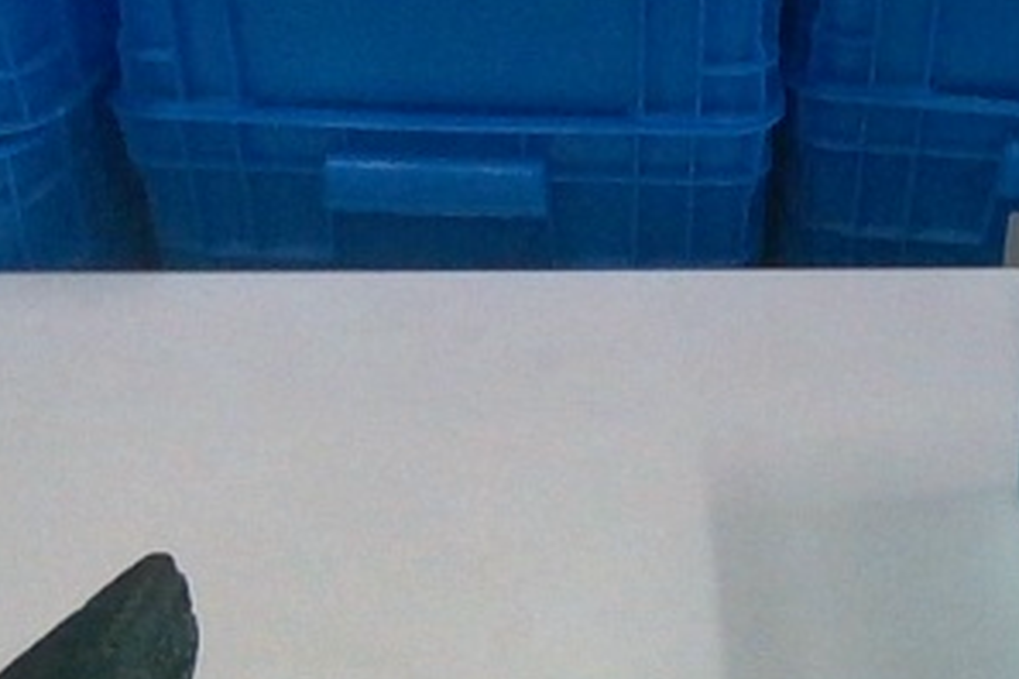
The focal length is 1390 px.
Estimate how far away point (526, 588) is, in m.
0.449
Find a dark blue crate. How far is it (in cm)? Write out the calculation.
Location: (259, 190)
Edges: (148, 186), (762, 190)
Size in pixels = √((762 − 148)² + (190 − 186)²) = 614 px
Real size ≈ 29.4 cm
Depth = focal length × real size / size in pixels = 1390 × 29.4 / 614 = 66.6 cm
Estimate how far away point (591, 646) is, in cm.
42.8
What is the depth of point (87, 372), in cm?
55.1
